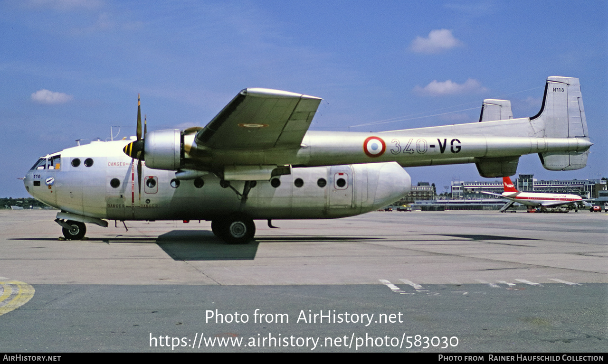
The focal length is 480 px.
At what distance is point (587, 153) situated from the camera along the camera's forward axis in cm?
2025

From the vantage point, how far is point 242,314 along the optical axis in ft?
22.8

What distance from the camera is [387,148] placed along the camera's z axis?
61.9 ft

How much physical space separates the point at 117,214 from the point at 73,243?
6.30 feet

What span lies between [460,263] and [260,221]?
35.6 metres

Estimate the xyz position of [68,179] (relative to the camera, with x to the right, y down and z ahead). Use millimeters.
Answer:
(-9463, -95, 19172)

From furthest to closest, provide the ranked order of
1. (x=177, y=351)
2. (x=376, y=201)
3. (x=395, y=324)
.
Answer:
(x=376, y=201), (x=395, y=324), (x=177, y=351)

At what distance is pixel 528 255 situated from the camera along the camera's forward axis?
14953mm

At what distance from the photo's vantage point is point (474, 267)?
1205 centimetres

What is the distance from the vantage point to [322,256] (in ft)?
48.1

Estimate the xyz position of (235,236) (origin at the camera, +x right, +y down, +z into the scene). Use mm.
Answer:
(-2628, 2106, 18422)

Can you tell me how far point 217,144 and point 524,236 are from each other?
16.3 meters

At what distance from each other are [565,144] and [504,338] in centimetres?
1703

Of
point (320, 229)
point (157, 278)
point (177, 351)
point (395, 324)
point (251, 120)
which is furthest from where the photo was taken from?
point (320, 229)

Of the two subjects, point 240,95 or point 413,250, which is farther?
point 413,250

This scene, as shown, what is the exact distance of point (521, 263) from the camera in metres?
12.8

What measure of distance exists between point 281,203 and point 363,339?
14059 mm

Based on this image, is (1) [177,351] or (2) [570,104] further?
(2) [570,104]

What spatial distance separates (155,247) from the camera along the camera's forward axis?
17.3 metres

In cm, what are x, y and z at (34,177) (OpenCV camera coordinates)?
(-1091, -17, 1934)

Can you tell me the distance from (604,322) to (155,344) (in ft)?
19.3

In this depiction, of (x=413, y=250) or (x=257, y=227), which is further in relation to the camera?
(x=257, y=227)

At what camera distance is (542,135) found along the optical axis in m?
20.1
